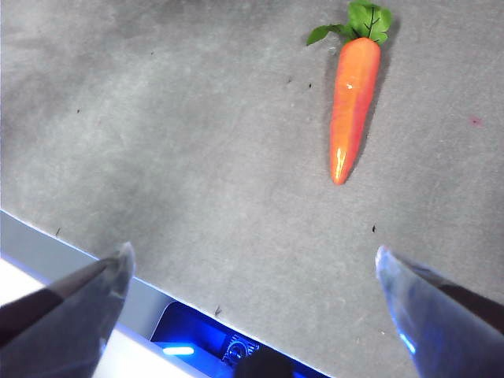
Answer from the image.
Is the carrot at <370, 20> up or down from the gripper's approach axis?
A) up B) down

A

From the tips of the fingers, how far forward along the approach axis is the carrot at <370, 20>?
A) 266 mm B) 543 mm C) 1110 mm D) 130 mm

A

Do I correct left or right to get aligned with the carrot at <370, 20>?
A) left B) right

B

